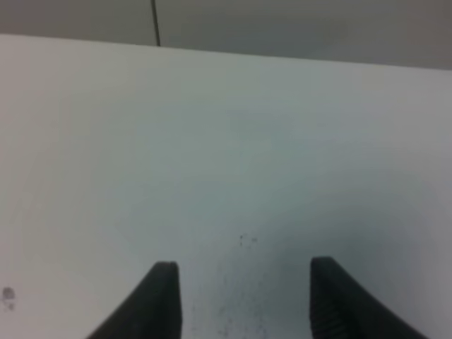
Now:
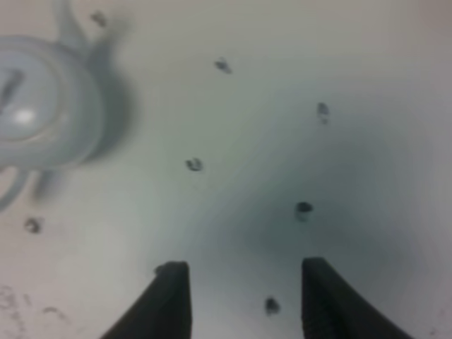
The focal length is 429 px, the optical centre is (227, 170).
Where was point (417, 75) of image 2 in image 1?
[125, 221]
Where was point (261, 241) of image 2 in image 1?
out of view
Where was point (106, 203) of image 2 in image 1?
out of view
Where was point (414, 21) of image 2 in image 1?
[113, 171]
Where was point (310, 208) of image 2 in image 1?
out of view
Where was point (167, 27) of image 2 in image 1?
out of view
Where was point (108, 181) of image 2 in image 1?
out of view
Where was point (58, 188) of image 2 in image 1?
out of view
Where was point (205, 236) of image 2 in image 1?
out of view
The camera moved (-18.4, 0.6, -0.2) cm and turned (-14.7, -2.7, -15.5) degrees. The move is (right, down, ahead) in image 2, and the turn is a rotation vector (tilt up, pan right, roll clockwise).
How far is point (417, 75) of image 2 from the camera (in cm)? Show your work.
Match in image 1: (125, 221)
Lens distortion: small
Corrected for the turn = (125, 221) rotated by (14.7, 2.7, 15.5) degrees = (150, 85)
Parallax in x = 150 − 417 = -267 px
Pixels from centre = 150 − 227 = -77 px
Depth = (focal length × move right − pixels from centre × move ahead) ÷ parallax = (429 × (-18.4) − (-77) × (-0.2)) ÷ (-267) = (-7893.6 − 15.4) ÷ (-267) = -7909 ÷ (-267) = 29.6 cm
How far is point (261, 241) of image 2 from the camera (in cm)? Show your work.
Match in image 1: out of view, so can't triangulate
Estimated depth ≈ 28.3 cm
